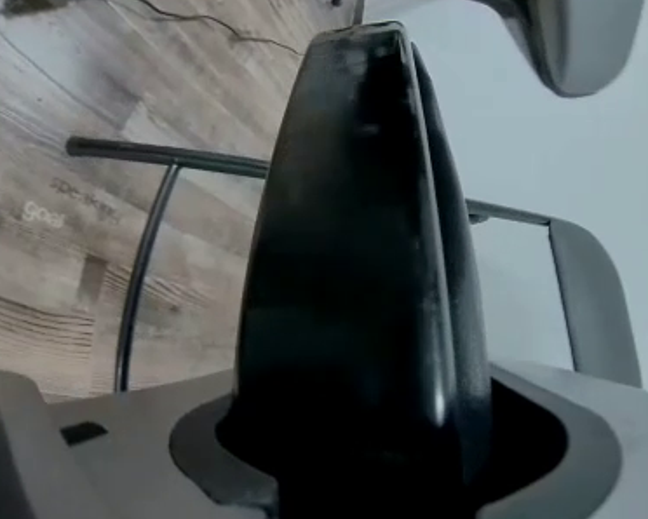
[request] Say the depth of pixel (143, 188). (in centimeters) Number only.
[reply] 44.3
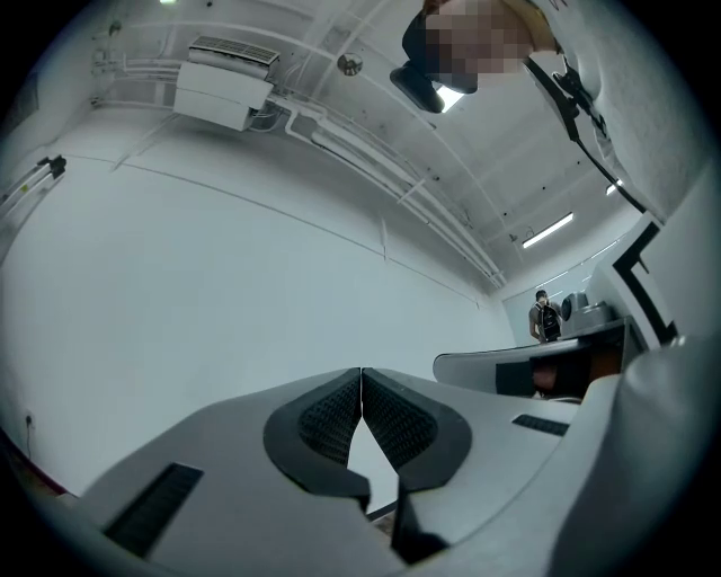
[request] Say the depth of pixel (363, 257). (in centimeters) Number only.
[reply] 141.0
